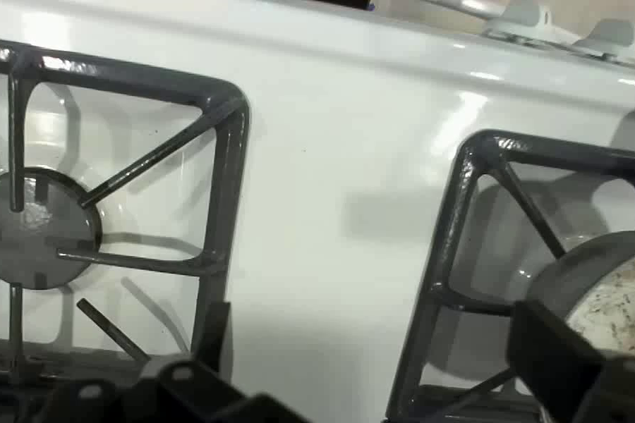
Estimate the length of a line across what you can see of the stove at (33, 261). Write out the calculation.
Actual size ≈ 25.9 cm
Edges: (33, 417), (35, 46)
Size in pixels = √((35 − 33)² + (417 − 46)²) = 371 px
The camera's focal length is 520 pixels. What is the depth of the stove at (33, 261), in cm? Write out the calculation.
Distance from the camera = focal length × actual size ÷ size in pixels = 520 × 25.9 ÷ 371 = 36.3 cm
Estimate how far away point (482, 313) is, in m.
0.384
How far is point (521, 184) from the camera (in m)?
0.369
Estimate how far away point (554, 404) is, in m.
0.135
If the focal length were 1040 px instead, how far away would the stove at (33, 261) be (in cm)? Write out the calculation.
Distance from the camera = focal length × actual size ÷ size in pixels = 1040 × 25.9 ÷ 371 = 72.6 cm
